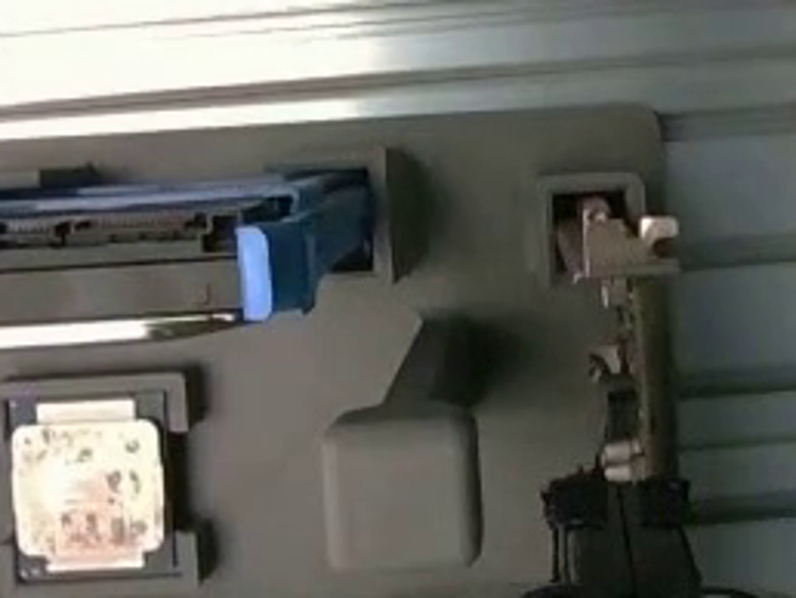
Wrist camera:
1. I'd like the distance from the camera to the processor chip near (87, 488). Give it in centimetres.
I'd say 34.9 centimetres.
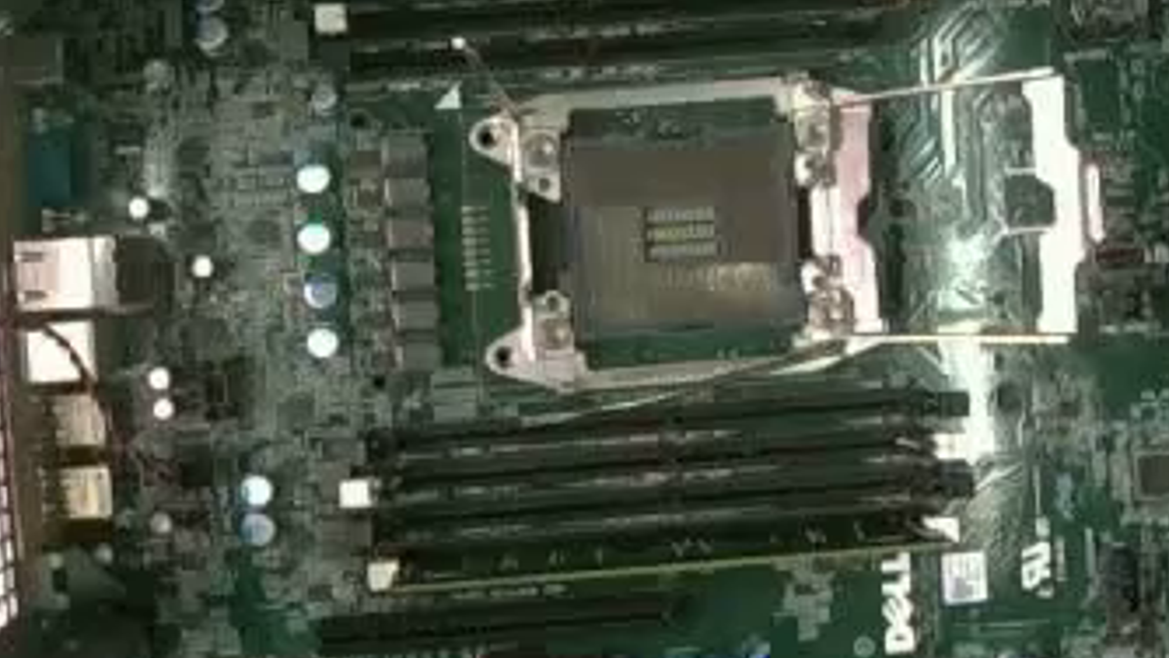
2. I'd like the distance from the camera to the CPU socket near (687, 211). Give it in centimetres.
I'd say 35.0 centimetres.
